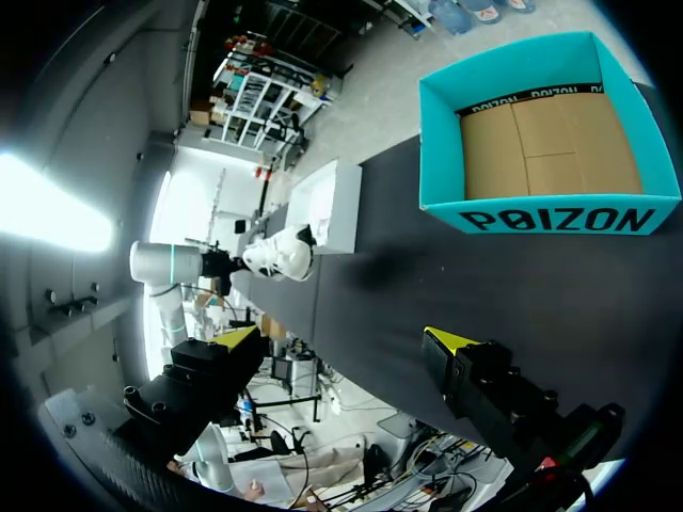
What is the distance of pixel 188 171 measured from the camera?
394.4cm

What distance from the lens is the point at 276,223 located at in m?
1.42

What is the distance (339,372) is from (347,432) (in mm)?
1583

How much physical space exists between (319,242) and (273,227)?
818mm

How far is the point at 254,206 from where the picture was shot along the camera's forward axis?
479.6 cm

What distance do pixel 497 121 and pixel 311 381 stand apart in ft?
7.74

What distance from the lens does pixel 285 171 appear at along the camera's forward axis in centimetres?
403.5

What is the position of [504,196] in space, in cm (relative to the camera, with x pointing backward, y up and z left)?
(-32.6, 9.9, -29.1)

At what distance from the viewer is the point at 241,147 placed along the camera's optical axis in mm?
4515

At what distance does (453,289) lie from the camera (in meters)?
0.40

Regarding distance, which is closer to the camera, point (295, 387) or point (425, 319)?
point (425, 319)

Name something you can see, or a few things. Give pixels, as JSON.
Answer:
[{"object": "teal box", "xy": [544, 219]}]

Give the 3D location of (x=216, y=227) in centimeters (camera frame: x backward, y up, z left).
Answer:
(-429.2, 51.4, 273.1)

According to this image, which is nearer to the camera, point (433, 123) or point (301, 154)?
point (433, 123)

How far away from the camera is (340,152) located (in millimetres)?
2504

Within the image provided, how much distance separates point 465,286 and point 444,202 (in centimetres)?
16.6

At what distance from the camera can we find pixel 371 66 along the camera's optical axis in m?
2.25

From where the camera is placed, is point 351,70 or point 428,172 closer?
point 428,172
